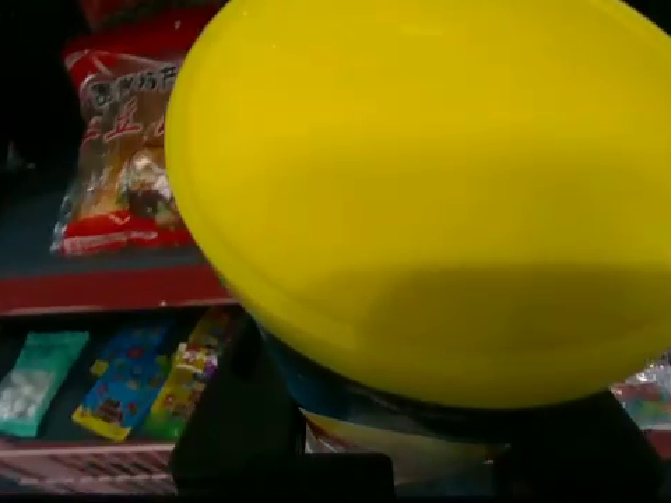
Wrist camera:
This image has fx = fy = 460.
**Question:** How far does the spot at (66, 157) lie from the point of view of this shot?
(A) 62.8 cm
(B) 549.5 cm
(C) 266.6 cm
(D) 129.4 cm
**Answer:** (A) 62.8 cm

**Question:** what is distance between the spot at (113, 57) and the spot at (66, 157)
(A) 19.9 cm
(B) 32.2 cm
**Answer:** (A) 19.9 cm

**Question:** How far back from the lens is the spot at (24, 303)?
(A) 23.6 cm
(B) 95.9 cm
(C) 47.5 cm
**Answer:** (C) 47.5 cm

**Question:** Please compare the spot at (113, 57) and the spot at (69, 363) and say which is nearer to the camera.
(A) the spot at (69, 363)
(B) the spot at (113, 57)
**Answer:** (B) the spot at (113, 57)

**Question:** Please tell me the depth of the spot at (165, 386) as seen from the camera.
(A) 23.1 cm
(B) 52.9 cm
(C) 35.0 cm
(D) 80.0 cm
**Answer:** (D) 80.0 cm

